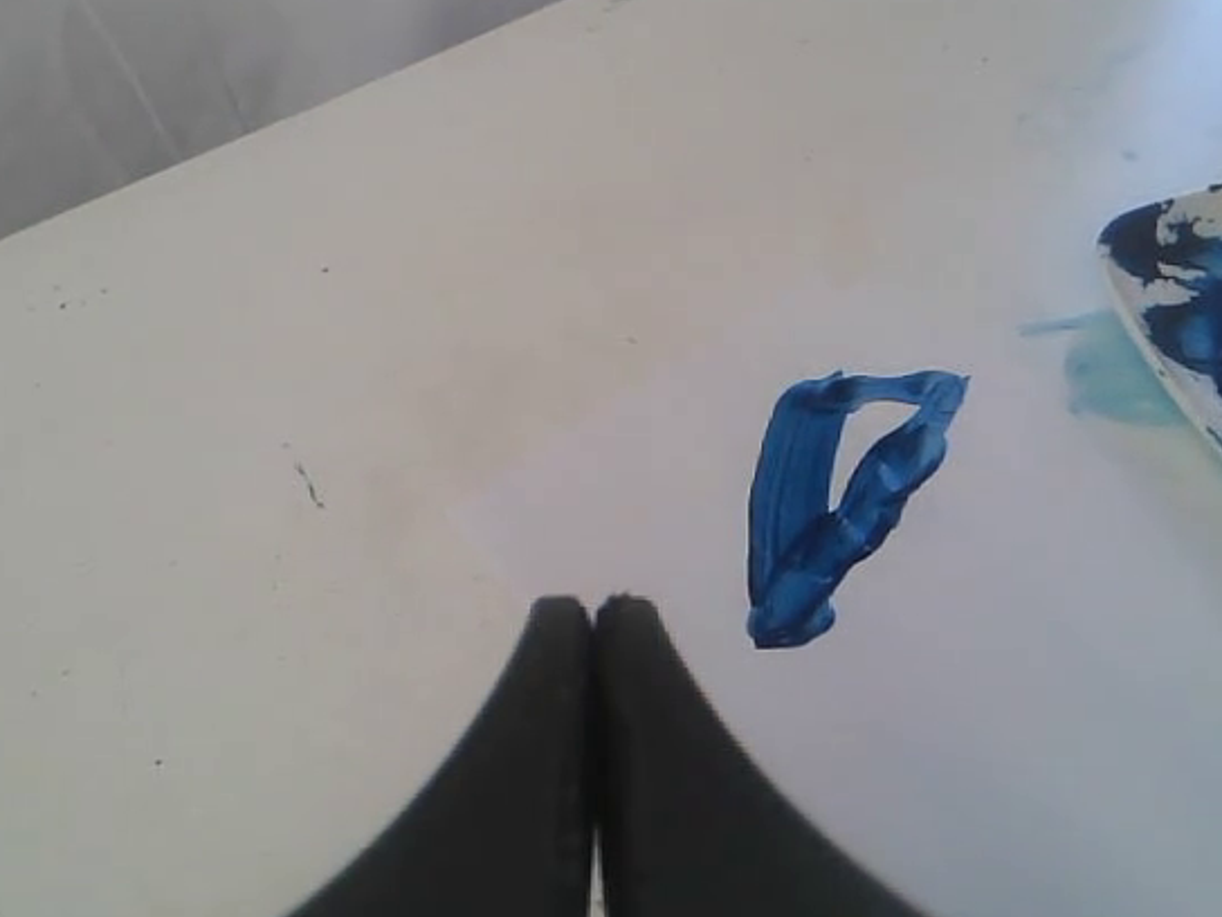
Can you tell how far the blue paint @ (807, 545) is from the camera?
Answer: about 0.391 m
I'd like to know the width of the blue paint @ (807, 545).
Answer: about 0.053 m
